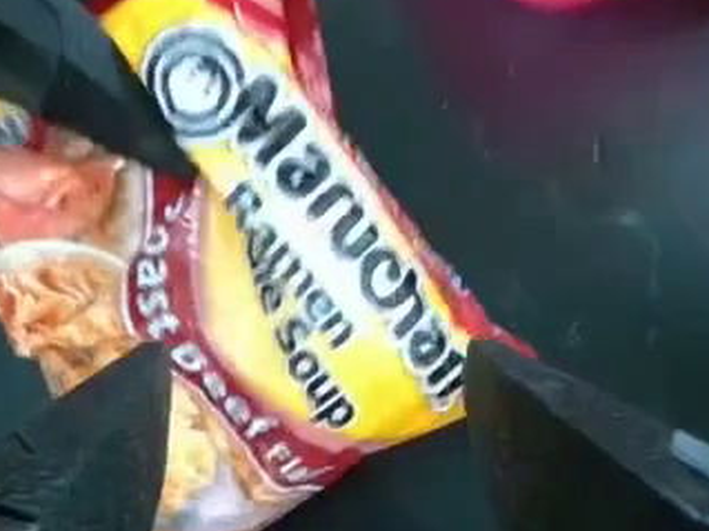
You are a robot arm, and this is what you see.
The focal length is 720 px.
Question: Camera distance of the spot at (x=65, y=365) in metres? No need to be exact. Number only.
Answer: 0.17

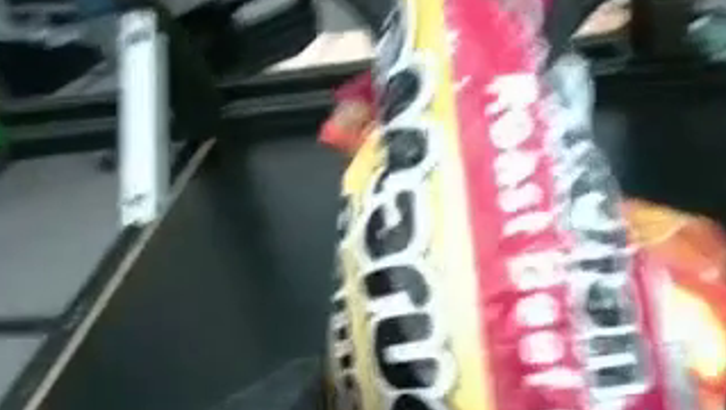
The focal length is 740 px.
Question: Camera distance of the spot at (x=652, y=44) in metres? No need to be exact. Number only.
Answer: 0.51

